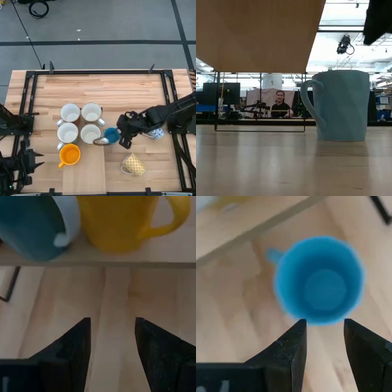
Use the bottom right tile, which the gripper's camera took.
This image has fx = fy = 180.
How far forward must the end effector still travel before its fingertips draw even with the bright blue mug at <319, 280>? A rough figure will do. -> 6 in.
